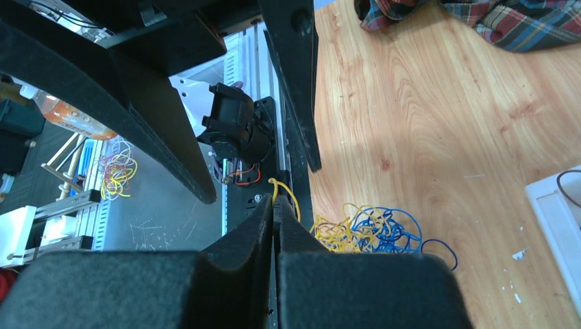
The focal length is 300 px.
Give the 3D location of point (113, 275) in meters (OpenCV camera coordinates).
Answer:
(-0.019, 0.012, 0.032)

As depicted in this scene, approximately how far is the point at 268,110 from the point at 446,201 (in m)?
0.32

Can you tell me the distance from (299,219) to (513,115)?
0.30 meters

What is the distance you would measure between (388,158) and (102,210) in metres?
0.65

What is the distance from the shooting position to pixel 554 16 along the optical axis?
34.7cm

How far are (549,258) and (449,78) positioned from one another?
0.24 meters

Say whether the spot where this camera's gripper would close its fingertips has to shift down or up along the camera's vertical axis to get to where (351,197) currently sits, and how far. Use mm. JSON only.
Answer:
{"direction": "down", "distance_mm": 29}

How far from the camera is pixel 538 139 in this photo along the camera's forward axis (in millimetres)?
330

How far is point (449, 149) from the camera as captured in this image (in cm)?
37.3

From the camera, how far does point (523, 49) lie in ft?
1.18

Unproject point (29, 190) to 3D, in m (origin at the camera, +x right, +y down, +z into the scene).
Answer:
(-2.462, 0.261, 2.777)

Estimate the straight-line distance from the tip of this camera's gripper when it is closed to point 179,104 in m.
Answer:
0.08

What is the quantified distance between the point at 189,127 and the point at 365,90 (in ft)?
1.15

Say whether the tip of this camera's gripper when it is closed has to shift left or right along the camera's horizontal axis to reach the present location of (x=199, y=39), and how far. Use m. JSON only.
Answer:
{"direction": "left", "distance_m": 0.036}

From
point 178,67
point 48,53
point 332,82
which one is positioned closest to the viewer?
point 48,53

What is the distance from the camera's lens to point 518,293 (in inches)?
11.65

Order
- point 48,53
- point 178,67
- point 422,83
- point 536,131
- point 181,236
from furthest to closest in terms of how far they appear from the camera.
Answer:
point 181,236 > point 422,83 > point 536,131 > point 178,67 > point 48,53

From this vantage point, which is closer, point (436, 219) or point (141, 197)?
point (436, 219)

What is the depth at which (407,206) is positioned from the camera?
0.37m

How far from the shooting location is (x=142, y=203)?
2.041ft

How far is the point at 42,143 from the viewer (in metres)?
2.98

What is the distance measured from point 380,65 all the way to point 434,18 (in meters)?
0.10

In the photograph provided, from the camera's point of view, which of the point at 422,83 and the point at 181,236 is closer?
the point at 422,83

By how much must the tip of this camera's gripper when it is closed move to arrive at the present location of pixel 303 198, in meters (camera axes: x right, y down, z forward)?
(0.031, 0.036, 0.308)

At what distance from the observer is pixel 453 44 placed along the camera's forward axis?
41.4cm

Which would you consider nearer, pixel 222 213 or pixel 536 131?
pixel 536 131

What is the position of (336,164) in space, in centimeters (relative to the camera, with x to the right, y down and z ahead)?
(7.2, 0.3, 44.2)
